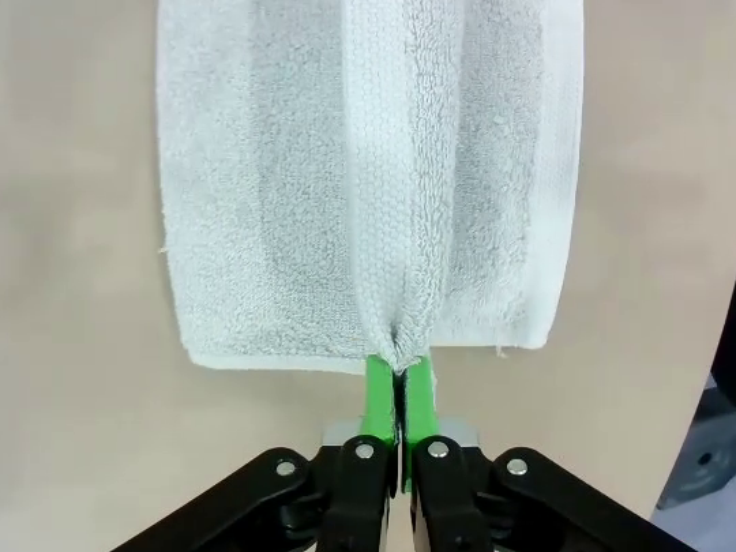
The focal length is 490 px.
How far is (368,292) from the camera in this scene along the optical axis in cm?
14.1

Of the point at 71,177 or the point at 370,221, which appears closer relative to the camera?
the point at 370,221

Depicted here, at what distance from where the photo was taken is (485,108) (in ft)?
0.61

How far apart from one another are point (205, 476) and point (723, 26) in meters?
0.36

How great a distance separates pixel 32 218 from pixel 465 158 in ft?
0.68

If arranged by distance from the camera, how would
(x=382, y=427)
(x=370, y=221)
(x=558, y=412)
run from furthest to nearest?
1. (x=558, y=412)
2. (x=370, y=221)
3. (x=382, y=427)

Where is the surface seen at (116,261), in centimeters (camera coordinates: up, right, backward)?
(0.7, -11.8, -21.0)

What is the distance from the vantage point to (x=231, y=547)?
0.08 metres

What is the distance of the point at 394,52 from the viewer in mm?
131

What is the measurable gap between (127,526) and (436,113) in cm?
31.4

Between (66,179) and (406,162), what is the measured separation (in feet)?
0.54

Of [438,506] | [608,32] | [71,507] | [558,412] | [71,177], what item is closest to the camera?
[438,506]

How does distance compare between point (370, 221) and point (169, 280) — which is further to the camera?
point (169, 280)

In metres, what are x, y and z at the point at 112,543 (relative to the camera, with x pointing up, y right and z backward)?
(-0.191, -0.183, -0.282)

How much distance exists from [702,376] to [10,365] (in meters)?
0.40

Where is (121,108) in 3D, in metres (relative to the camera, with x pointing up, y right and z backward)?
(0.072, -0.107, -0.186)

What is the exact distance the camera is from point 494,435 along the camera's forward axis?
0.791ft

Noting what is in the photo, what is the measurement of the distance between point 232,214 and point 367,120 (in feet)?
0.30

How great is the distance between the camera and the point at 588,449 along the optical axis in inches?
9.70

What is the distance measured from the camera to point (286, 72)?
0.598 feet

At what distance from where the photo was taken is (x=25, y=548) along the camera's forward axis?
29.8 centimetres

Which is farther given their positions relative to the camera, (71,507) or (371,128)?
(71,507)

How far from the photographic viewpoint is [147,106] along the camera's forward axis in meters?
0.19
